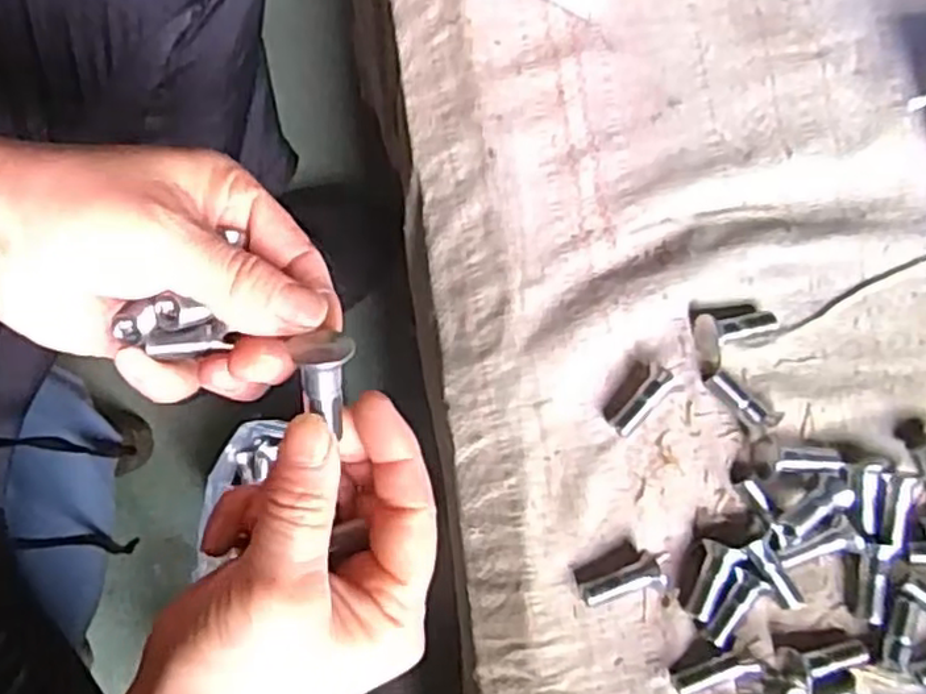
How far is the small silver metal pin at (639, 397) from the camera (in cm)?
37.9
